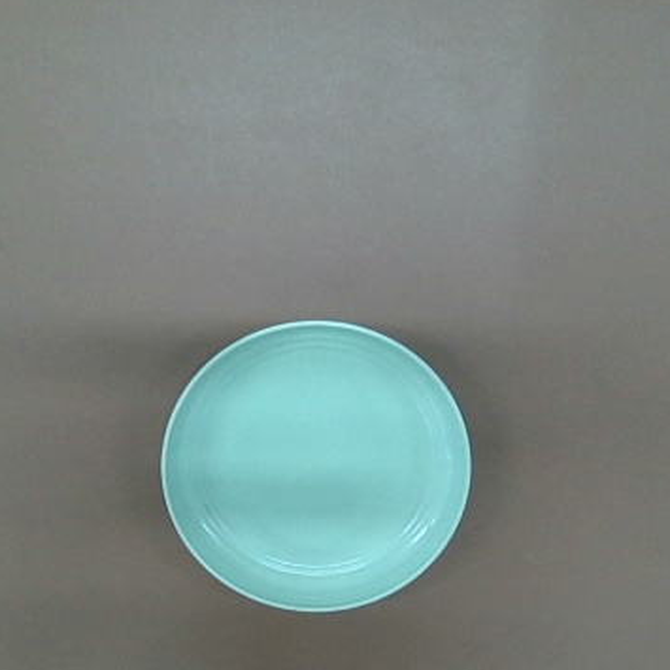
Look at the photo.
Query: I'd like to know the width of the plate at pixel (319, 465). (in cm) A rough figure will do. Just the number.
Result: 20
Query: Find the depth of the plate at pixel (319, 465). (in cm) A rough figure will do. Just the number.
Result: 49
